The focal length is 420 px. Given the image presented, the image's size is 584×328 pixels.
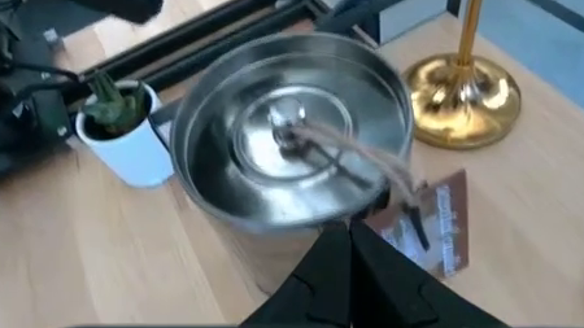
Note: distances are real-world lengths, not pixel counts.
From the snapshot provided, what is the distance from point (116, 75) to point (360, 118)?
1.510ft

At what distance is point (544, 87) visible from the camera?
226 millimetres

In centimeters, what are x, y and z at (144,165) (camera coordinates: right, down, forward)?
(-13.6, 0.1, 39.7)

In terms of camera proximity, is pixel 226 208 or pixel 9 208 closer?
pixel 226 208

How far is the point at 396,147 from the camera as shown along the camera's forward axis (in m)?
0.12

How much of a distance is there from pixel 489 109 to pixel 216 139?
0.15 metres

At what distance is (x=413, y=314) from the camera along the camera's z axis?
6.1cm

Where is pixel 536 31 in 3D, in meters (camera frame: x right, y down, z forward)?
(0.945, -0.511, 1.576)

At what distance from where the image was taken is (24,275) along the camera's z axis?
393mm

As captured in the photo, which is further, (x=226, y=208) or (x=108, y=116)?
(x=108, y=116)

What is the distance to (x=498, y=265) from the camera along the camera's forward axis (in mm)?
178

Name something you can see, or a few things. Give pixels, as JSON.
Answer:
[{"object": "paper tag", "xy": [443, 219]}]

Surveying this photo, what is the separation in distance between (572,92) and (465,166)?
1.49m

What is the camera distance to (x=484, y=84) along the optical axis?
218 millimetres

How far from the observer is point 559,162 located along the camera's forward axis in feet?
0.65

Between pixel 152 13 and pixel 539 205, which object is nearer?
pixel 152 13

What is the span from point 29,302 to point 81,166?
0.472 ft

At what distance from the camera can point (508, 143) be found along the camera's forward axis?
0.21 m
